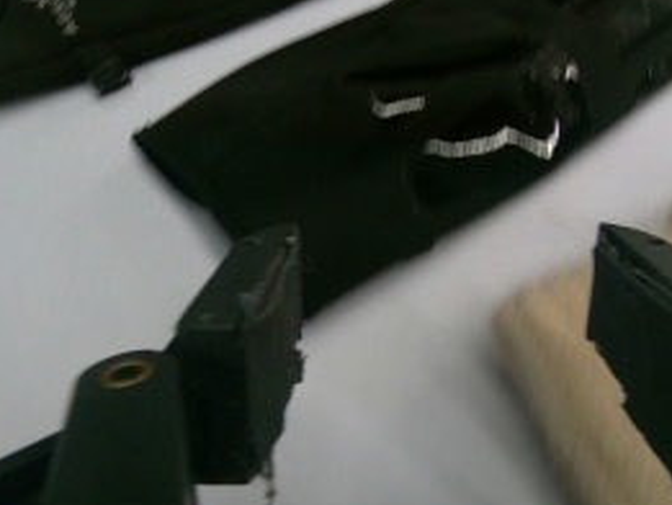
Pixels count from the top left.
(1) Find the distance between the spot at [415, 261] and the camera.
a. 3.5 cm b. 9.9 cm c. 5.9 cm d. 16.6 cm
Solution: d
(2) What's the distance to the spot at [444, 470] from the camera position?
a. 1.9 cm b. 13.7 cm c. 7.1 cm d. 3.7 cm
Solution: b
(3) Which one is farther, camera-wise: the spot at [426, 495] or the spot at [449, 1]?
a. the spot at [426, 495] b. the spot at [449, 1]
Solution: b
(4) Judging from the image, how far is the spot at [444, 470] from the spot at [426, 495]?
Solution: 0.7 cm.
